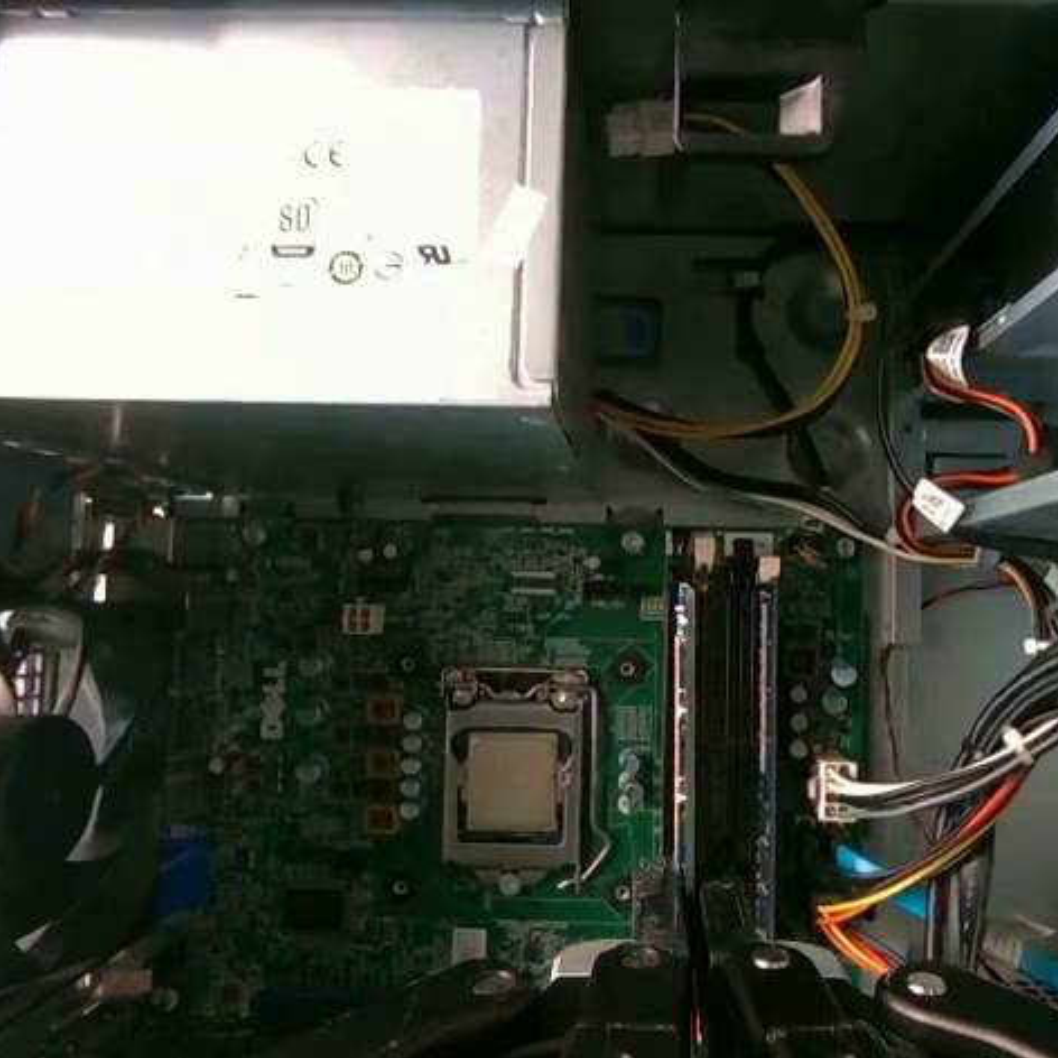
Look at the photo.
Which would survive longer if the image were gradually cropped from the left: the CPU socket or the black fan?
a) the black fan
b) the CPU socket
b
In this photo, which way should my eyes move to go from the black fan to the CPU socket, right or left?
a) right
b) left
a
